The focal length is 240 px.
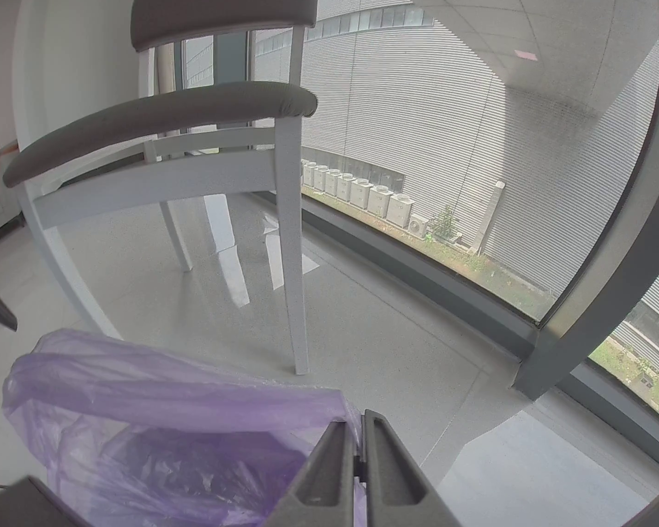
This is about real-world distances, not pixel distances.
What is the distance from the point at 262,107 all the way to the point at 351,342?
0.441m

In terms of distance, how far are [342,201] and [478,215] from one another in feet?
1.524

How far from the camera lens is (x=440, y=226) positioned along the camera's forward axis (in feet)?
1.879

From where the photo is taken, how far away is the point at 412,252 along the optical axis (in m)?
0.665

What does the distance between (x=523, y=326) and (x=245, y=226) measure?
3.055 ft

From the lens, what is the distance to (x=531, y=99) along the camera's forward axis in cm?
31.1

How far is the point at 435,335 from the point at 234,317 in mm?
471

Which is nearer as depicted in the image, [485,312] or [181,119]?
[181,119]

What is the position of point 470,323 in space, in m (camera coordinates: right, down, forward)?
(0.338, 0.140, 0.505)

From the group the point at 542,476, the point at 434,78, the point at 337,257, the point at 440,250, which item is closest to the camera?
the point at 542,476

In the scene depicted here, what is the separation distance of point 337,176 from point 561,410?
0.908 meters

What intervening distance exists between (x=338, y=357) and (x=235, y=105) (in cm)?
43.5

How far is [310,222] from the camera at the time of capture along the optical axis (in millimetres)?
896

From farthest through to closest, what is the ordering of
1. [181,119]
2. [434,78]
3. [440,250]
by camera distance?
[440,250]
[434,78]
[181,119]

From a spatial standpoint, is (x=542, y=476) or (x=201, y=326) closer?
(x=542, y=476)

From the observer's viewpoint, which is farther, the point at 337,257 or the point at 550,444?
the point at 337,257

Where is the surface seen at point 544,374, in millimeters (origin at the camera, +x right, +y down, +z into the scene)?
(402, 199, 311)

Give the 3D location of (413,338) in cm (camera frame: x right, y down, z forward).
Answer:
(18.6, 16.4, 49.3)

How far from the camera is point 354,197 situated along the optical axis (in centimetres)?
78.0

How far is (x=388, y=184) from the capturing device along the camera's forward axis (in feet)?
2.148

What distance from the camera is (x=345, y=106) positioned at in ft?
2.162

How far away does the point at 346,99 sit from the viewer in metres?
0.646

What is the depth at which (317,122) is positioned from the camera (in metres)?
0.768
